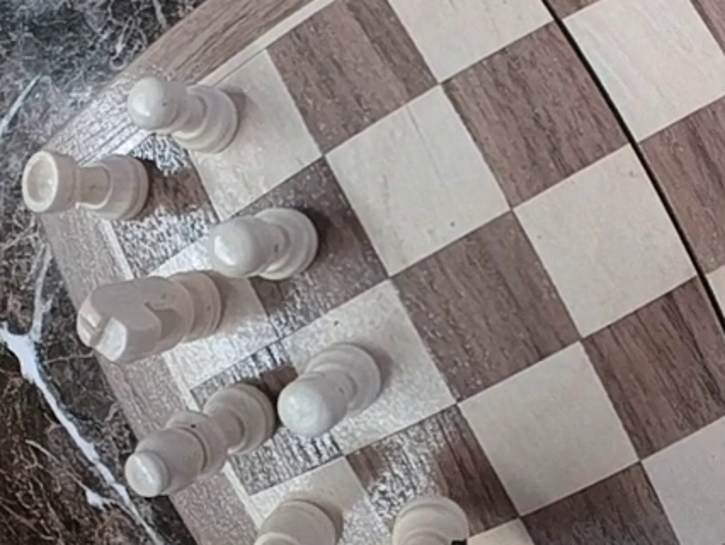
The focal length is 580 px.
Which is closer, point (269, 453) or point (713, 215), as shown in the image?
point (713, 215)

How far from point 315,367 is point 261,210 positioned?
38mm

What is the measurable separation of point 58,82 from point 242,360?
0.125 meters

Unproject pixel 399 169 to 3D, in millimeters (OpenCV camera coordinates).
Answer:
(8, -22, 122)

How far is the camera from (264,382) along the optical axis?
0.443ft

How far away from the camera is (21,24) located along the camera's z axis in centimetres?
18.4

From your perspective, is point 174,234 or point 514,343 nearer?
point 514,343

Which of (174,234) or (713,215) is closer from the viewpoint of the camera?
(713,215)

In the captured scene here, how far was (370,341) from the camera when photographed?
0.127 meters

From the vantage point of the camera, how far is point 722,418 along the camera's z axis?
0.106 metres

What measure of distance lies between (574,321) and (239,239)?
6.8 centimetres

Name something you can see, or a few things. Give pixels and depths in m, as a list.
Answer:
- upright pawn (429, 527): 0.102 m

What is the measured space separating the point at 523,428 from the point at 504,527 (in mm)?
25

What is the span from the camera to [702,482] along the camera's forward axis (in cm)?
10.7

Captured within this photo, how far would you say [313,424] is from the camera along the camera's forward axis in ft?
0.336

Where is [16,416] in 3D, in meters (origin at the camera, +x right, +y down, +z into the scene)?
(-0.135, 0.054, 0.195)

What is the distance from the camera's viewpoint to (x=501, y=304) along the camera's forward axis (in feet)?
0.387

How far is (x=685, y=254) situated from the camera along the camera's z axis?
0.106 m
